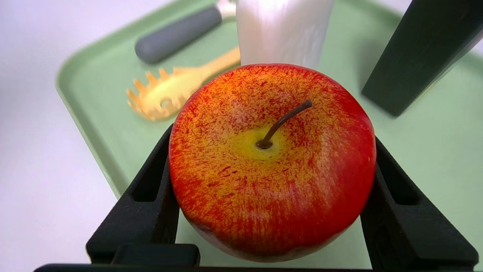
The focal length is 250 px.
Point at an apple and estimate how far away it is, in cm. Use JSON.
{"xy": [272, 162], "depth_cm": 8.0}
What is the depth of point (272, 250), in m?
0.07
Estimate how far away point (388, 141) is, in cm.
17.8
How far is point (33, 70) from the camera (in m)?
0.24
